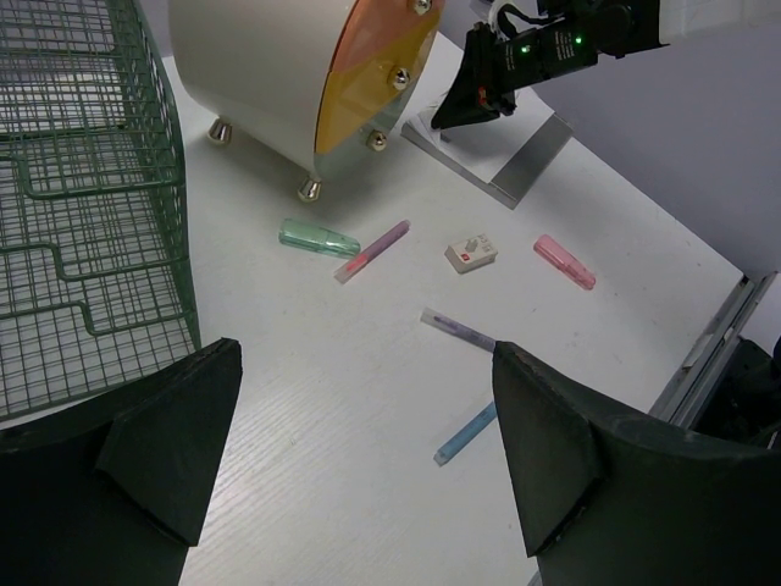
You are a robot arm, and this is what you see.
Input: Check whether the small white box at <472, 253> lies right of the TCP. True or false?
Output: true
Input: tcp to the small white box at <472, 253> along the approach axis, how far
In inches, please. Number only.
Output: 11.7
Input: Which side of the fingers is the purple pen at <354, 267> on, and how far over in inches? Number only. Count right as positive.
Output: -1.0
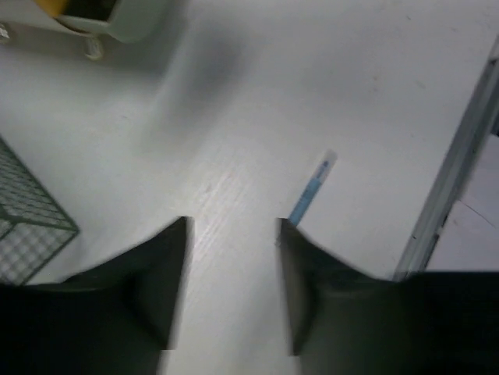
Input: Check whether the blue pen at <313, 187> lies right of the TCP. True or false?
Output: true
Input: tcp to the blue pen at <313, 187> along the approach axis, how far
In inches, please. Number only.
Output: 5.0
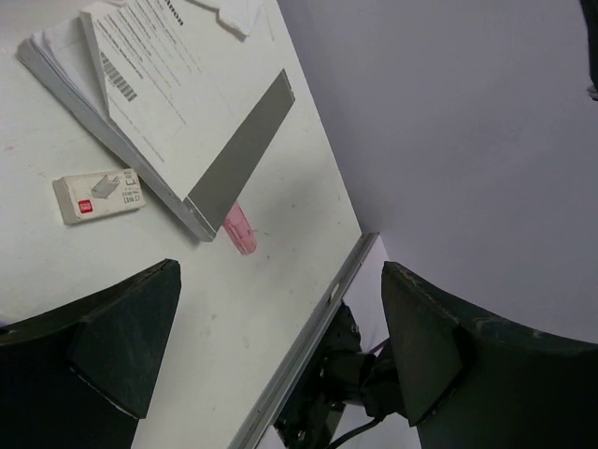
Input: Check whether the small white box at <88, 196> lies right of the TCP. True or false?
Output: false
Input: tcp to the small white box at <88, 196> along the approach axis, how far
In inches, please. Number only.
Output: 3.5
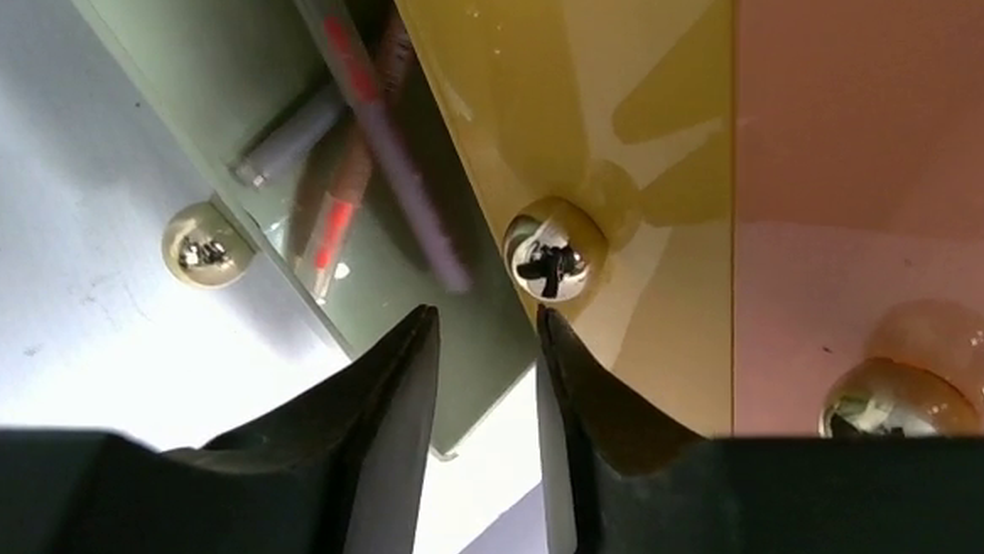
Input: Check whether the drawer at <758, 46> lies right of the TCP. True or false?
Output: true
